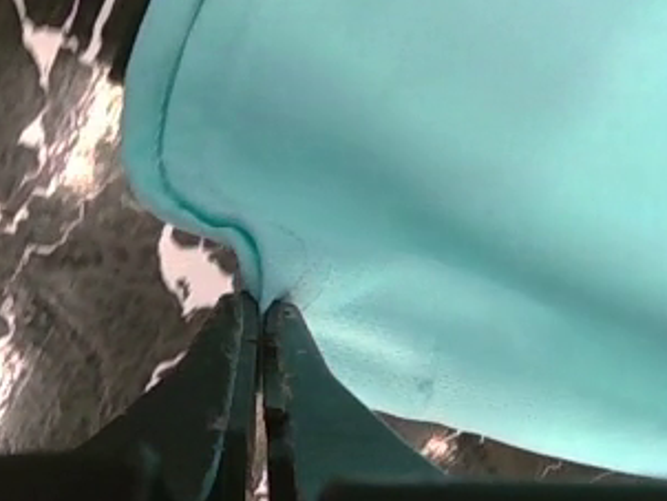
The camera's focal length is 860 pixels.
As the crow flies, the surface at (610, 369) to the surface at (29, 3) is 17.6 centimeters.
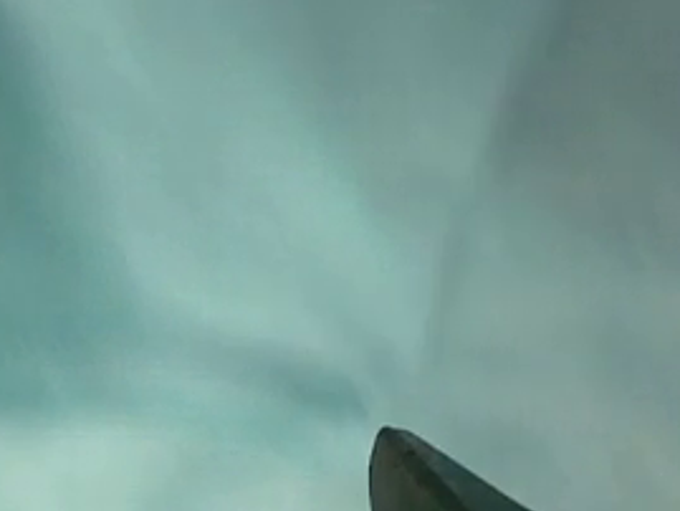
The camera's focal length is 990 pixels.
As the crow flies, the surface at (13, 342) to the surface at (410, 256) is 8.8 centimeters.
